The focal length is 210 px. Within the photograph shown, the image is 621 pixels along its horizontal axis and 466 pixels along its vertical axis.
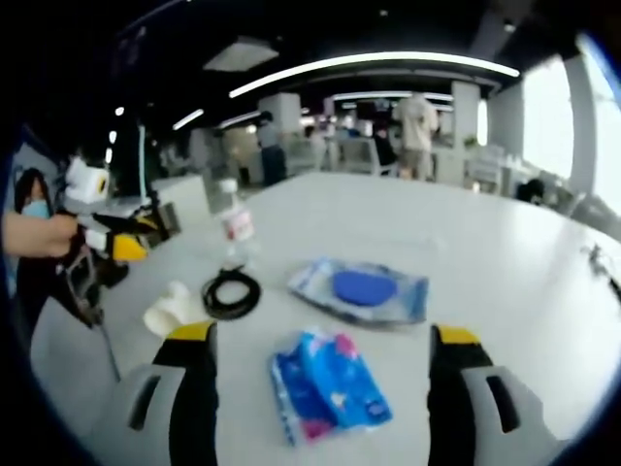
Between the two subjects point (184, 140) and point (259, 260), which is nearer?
point (259, 260)

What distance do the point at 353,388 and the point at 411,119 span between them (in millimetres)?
2659

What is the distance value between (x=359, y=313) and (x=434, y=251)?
24.5 centimetres

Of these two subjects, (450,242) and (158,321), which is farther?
(450,242)

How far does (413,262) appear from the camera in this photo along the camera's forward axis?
14.73 inches

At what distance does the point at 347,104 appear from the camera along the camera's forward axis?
4.762m

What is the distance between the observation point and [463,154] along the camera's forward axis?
7.596 ft

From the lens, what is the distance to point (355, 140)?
7.106ft

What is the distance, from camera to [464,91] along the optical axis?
10.558 ft

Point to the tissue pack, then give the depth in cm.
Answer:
(330, 383), 17.7 cm

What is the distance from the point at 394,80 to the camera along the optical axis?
402.1 cm

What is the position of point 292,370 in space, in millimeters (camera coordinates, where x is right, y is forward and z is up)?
(-33, 201, -156)

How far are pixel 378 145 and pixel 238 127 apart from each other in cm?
425.0

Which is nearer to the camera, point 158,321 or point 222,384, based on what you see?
point 222,384

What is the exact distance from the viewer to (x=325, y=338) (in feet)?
0.744

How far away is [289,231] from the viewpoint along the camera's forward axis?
0.531 m

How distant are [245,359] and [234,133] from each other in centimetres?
563.0

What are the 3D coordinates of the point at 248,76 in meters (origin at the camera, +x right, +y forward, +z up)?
(-1.603, 3.367, 3.576)

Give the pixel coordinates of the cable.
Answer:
(231, 291)
